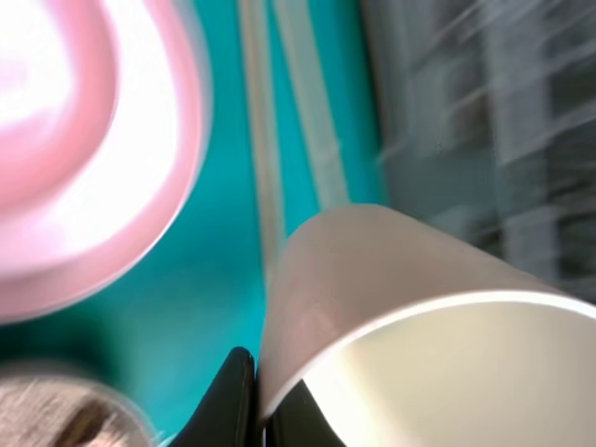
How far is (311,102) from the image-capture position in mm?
252

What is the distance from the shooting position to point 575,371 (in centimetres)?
9.5

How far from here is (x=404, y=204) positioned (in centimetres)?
27.3

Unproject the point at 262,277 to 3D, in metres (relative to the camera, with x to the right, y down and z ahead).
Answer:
(-0.023, 0.034, 0.256)

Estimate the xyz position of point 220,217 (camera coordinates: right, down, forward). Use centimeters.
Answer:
(-4.6, -0.3, 23.4)

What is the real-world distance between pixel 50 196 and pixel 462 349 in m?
0.179

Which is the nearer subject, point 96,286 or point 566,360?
point 566,360

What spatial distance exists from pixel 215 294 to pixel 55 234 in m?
0.096

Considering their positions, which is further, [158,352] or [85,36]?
[158,352]

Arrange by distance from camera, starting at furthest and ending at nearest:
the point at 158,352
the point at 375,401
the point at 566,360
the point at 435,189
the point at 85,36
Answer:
the point at 435,189 → the point at 158,352 → the point at 85,36 → the point at 375,401 → the point at 566,360

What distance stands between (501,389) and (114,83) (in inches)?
7.54

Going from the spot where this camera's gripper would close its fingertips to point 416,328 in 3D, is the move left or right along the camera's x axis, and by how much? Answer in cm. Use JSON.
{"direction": "right", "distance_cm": 4.5}

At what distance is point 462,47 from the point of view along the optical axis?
20.5 centimetres

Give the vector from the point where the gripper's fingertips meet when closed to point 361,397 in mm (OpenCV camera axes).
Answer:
(29, 18, 27)

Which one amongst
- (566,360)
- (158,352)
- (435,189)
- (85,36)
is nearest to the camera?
(566,360)

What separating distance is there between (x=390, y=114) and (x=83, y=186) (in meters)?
0.179

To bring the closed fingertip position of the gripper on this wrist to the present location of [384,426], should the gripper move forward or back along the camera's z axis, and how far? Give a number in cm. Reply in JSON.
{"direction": "forward", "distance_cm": 2.4}

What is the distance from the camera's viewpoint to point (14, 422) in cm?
17.9

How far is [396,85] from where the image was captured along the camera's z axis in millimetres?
240

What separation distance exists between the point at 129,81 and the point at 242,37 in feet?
0.231

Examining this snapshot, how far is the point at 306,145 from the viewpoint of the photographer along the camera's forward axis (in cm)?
25.7

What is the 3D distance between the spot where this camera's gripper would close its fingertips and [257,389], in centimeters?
1.9

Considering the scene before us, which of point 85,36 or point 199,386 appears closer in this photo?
point 85,36

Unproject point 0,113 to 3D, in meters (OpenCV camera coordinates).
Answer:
(-0.130, -0.048, 0.163)

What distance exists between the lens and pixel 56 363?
197 millimetres

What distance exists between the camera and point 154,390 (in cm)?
22.9

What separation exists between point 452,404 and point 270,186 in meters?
0.162
